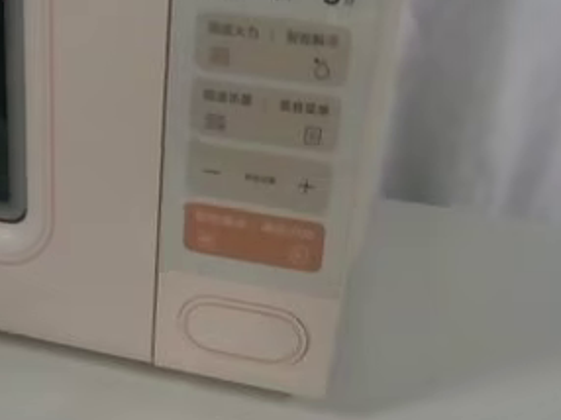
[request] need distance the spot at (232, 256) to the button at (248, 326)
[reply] About 35 millimetres
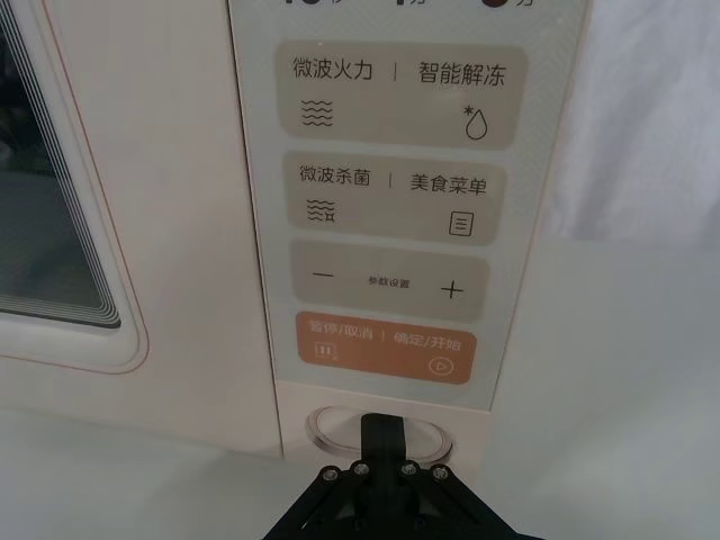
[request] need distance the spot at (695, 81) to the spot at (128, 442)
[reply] About 531 millimetres
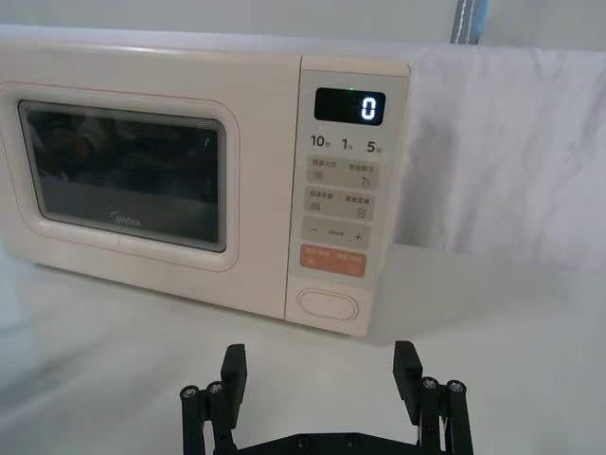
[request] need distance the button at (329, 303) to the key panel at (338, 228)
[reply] About 77 millimetres
